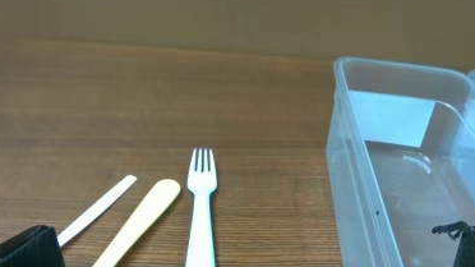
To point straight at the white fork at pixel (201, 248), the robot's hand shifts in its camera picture down.
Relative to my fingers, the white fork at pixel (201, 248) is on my left.
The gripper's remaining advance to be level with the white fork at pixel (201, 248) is 15.1 cm.
